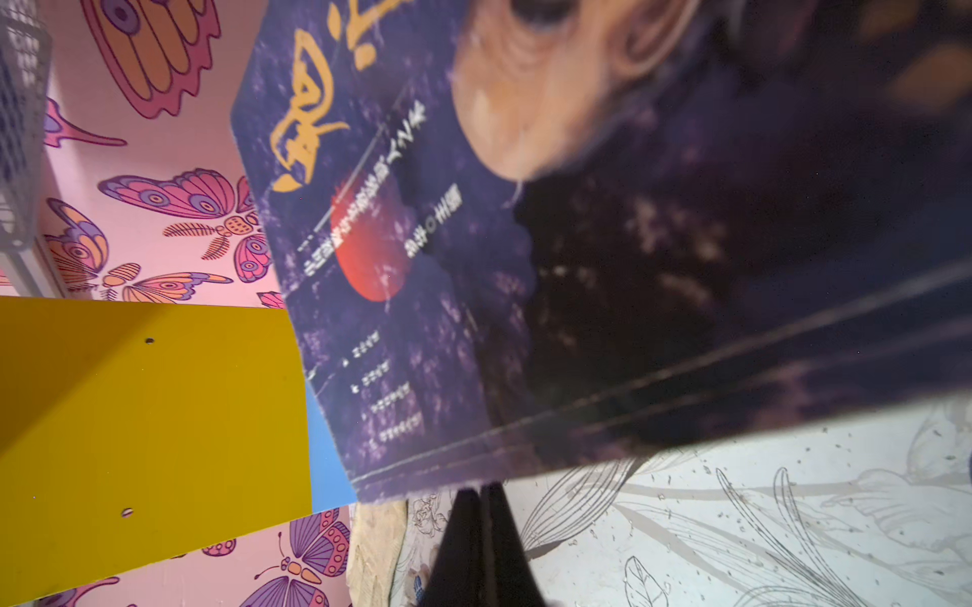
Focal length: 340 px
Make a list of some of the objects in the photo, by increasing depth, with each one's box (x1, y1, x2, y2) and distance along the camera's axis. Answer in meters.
- yellow board: [0, 297, 311, 606], 0.273 m
- blue board: [305, 384, 356, 513], 0.297 m

